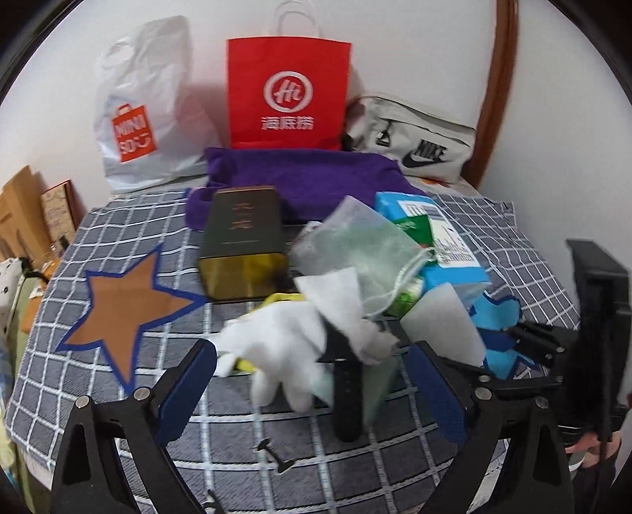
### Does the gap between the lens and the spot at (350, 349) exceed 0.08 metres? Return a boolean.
true

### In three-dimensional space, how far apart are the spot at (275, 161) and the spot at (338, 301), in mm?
The distance is about 369 millimetres.

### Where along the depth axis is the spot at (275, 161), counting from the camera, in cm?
It's roughly 43.4 centimetres from the lens.

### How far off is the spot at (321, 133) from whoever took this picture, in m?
Estimated at 0.425 metres.

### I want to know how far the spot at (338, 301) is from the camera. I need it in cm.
Roughly 16.7 centimetres.

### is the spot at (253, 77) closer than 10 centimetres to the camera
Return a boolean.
false

